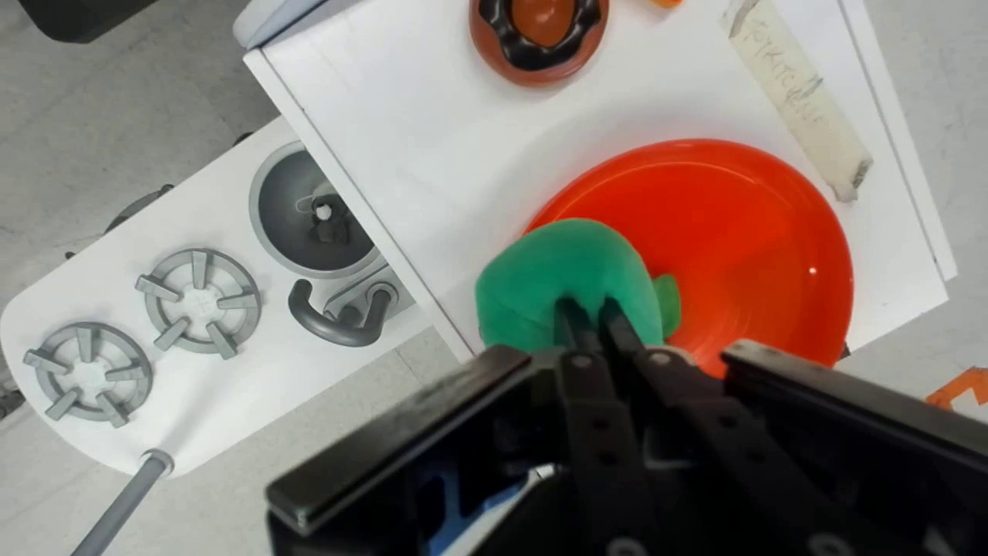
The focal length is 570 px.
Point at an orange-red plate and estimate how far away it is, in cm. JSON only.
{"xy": [773, 246], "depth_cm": 29.4}
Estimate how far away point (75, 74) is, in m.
0.988
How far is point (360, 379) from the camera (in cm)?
121.1
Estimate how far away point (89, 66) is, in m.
0.985
